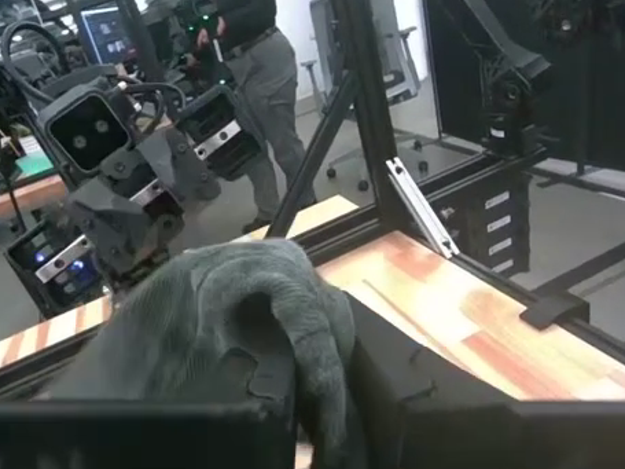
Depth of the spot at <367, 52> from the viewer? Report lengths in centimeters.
Around 54.3cm.
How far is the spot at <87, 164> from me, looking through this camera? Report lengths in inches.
Around 11.7in.
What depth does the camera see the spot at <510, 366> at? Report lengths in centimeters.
Around 40.9cm.
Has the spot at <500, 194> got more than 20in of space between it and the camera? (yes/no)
Yes.
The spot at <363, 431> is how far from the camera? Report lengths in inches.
Around 3.1in.
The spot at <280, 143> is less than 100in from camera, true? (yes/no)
Yes.
